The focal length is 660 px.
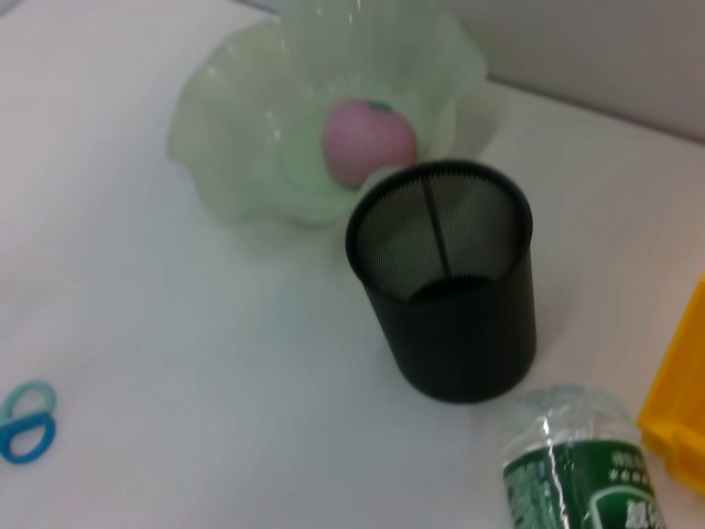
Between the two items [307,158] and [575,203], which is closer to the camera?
[575,203]

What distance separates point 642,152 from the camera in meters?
0.422

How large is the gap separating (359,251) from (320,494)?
127 millimetres

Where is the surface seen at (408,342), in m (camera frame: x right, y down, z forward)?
(0.023, 0.036, 0.315)

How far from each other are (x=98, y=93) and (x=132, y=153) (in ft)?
0.350

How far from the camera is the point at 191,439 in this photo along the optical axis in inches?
14.83

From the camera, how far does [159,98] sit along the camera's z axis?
584mm

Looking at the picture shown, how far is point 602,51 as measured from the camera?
16.11 inches

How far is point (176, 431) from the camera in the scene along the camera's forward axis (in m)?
0.382

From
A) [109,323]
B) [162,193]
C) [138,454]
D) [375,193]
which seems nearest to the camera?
[375,193]

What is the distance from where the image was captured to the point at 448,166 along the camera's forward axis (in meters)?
0.320

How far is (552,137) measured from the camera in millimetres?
448

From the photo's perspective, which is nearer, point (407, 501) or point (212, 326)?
point (407, 501)

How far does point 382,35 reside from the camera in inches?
19.63

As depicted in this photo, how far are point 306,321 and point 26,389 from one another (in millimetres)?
183

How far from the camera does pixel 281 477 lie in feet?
1.150

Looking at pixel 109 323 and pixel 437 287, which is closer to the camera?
pixel 437 287

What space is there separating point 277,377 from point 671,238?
238 millimetres

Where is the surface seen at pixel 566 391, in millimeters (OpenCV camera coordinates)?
(91, 55, 295)

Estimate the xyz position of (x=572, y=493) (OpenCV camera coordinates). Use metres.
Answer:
(0.082, 0.088, 0.261)

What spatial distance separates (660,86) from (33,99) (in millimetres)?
539

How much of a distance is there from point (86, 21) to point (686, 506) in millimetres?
687

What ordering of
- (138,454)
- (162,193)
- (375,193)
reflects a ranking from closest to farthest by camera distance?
(375,193)
(138,454)
(162,193)
